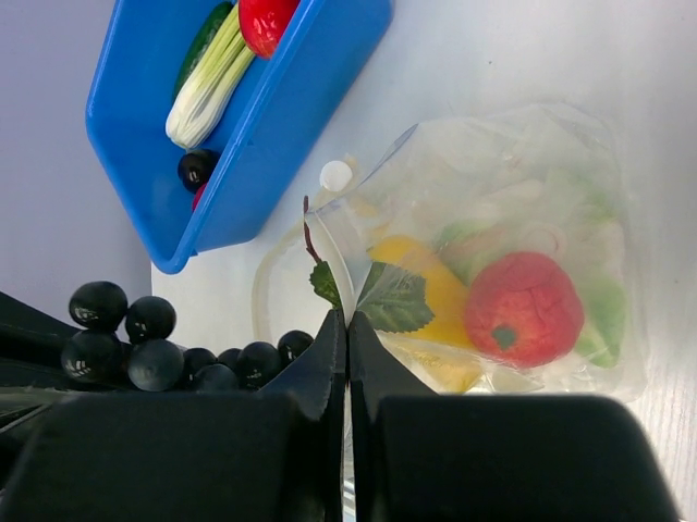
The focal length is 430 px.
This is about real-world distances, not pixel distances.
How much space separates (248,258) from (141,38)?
1.022 ft

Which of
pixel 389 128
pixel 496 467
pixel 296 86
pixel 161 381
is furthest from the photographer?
pixel 389 128

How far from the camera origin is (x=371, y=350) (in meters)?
0.104

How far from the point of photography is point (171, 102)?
2.021ft

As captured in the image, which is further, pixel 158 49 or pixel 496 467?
pixel 158 49

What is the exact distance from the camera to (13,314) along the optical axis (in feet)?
0.518

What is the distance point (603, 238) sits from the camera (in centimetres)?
31.3

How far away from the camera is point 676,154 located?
0.289 m

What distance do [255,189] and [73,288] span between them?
1.444 feet

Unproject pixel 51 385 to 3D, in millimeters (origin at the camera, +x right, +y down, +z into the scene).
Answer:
(-101, 40, 142)

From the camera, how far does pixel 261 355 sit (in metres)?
0.181

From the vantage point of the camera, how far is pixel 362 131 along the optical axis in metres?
0.450

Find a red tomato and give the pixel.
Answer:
(523, 308)

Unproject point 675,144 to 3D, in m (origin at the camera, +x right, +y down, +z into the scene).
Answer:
(0.222, -0.084, 0.289)

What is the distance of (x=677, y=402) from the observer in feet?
0.976

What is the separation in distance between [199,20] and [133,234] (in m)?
0.392

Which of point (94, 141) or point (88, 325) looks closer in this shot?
point (88, 325)

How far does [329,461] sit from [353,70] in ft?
1.442
